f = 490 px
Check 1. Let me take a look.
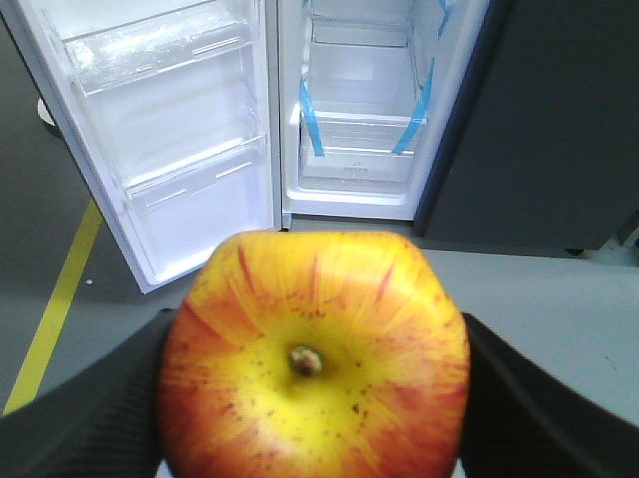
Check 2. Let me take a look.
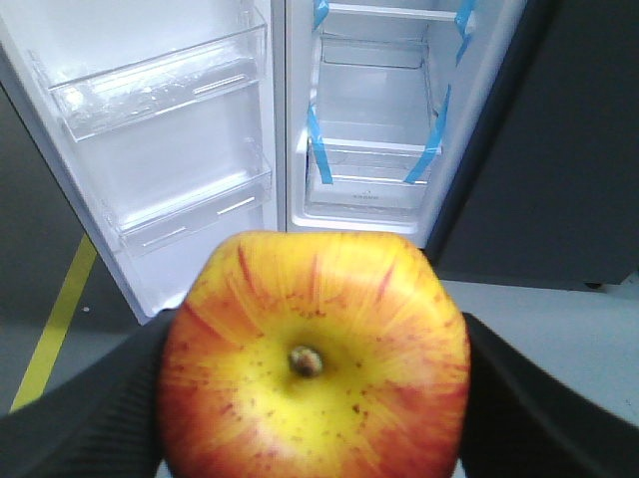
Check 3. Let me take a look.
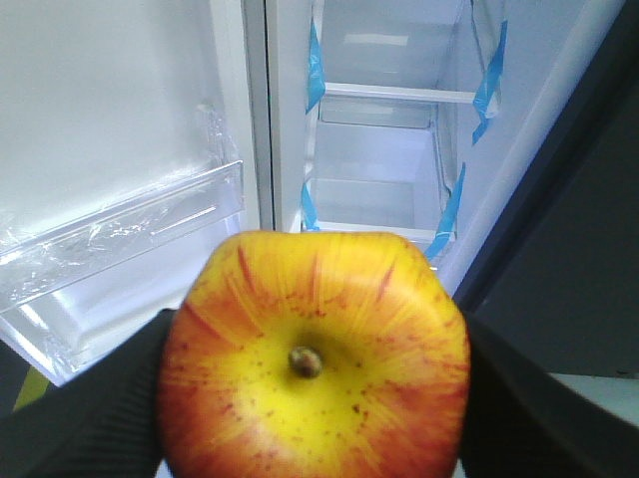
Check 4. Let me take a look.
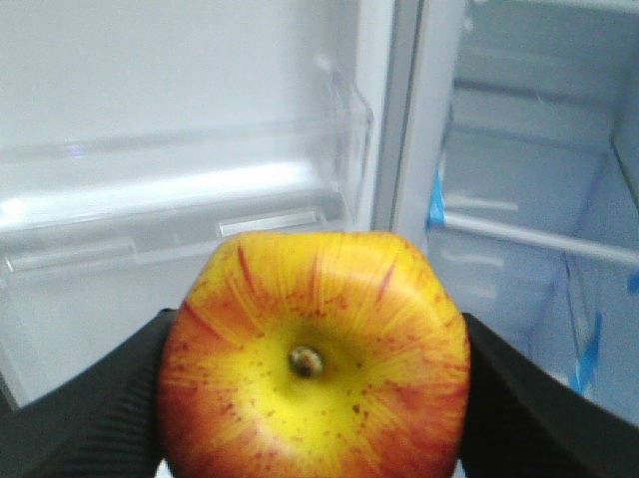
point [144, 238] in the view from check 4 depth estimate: 36.0 cm
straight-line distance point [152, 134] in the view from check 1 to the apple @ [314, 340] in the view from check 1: 83.2 cm
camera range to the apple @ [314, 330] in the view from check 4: 9.2 cm
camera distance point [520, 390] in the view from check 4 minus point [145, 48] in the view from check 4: -26.5 cm
